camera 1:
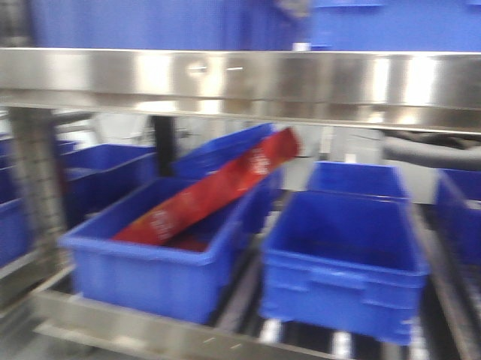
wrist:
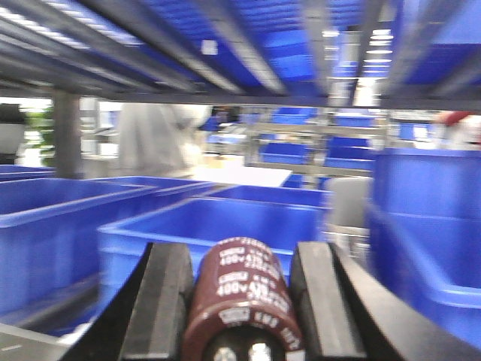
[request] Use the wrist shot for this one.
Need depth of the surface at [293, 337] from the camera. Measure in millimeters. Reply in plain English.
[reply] 98 mm, roughly.
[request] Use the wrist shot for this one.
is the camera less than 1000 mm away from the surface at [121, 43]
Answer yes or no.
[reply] yes
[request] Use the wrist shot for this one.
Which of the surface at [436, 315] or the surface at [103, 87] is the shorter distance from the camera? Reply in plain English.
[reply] The surface at [436, 315] is nearer the lens.
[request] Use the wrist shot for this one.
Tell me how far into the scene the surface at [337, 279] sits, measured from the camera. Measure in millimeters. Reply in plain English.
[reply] 106 mm or so.
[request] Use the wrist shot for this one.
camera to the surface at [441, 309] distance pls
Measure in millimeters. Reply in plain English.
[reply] The surface at [441, 309] sits about 402 mm away.
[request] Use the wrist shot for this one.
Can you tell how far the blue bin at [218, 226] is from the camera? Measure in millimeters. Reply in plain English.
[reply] Around 875 mm.
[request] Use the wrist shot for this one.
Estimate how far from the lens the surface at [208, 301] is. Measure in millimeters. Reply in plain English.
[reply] The camera is 99 mm from the surface at [208, 301].
